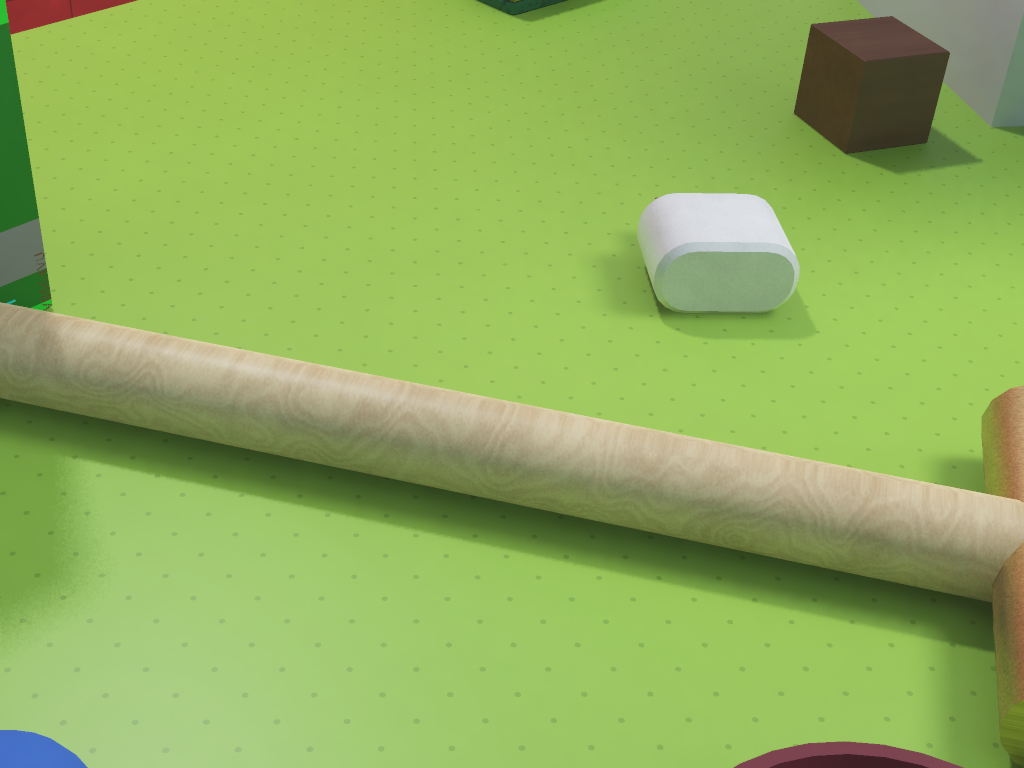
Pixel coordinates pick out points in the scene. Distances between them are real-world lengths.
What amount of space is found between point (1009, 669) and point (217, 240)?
10.89 inches

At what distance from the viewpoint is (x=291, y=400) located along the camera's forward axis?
0.343 metres

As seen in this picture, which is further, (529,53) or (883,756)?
(529,53)

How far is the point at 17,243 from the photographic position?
391 millimetres

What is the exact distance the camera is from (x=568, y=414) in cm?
34.3

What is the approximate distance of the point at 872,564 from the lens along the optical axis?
324mm

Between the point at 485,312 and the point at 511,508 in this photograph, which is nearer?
the point at 511,508

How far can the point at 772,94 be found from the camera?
0.573 meters

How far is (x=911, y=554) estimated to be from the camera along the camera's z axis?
1.049 feet

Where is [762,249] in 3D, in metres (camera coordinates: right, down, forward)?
(0.076, -0.041, 0.417)

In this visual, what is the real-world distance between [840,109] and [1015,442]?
0.716 feet

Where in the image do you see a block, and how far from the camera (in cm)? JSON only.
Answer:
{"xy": [870, 83], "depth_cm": 51.5}

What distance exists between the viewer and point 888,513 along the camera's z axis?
32.0 centimetres

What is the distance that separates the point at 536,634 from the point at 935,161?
0.994ft

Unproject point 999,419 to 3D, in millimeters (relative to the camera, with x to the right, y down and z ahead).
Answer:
(127, 9, 359)

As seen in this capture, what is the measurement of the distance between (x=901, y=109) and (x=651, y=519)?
266 millimetres

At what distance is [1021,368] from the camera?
1.365 ft

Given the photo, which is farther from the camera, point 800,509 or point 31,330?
point 31,330
